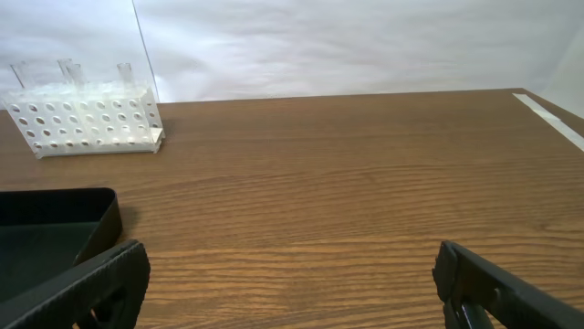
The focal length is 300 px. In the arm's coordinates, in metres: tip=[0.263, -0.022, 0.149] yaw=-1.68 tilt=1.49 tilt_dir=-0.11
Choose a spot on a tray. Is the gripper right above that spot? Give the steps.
Tray: at (59, 223)
Where the gripper would land: below the picture
Error right in the picture ≈ -0.261 m
Error up in the picture ≈ 0.172 m
Picture right, in the arm's axes = (cos(yaw), sin(yaw)) = (cos(-1.68), sin(-1.68)) = (-0.109, -0.994)
Picture up, in the arm's axes = (-sin(yaw), cos(yaw)) = (0.994, -0.109)
Move = error right × picture right + error up × picture up = -0.261 × (-0.109, -0.994) + 0.172 × (0.994, -0.109) = (0.199, 0.241) m
Goal = tip + move = (0.263, -0.022) + (0.199, 0.241) = (0.462, 0.219) m
Distance to move = √(0.199² + 0.241²) = 0.313 m
Lined up (within 0.02 m)? 0.313 ≥ 0.02, so no
